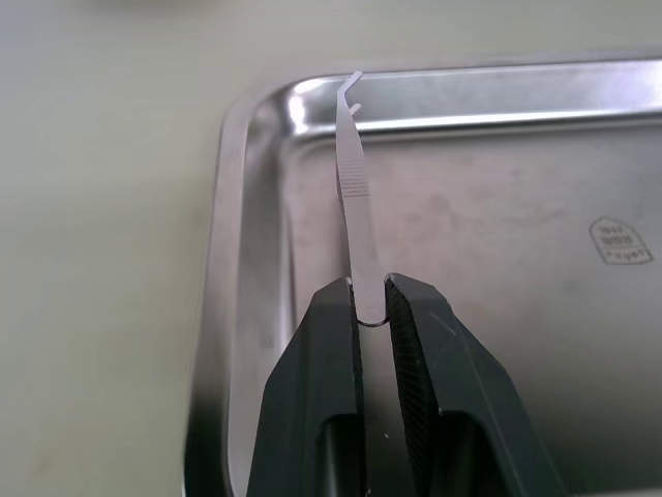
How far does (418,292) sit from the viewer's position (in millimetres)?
83

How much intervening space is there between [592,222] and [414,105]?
9.4cm

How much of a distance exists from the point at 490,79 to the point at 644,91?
8.1cm

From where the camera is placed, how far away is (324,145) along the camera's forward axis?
0.189m

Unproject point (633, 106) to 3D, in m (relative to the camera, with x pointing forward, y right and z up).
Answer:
(0.203, 0.152, 0.072)

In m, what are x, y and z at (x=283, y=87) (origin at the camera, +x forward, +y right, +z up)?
(0.179, -0.021, 0.071)

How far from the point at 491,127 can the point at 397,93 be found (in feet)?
0.172

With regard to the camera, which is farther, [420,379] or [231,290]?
[231,290]

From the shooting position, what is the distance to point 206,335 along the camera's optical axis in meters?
0.107

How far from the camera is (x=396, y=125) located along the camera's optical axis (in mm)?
197

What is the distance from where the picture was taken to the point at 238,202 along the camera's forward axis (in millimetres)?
138

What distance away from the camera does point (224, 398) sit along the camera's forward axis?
0.099 meters

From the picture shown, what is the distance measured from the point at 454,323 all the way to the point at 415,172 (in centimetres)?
12.6

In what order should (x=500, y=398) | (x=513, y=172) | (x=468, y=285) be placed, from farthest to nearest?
1. (x=513, y=172)
2. (x=468, y=285)
3. (x=500, y=398)

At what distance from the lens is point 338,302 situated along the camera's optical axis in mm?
80

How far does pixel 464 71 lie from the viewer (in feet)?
0.606

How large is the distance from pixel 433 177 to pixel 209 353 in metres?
0.128

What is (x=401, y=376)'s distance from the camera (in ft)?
0.262

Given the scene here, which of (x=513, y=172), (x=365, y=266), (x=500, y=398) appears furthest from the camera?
(x=513, y=172)

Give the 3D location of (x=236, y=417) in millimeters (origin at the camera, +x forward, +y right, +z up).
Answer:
(105, -25, -44)

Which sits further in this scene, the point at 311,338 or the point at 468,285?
the point at 468,285

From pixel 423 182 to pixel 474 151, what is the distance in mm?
34

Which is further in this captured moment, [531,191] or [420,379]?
[531,191]
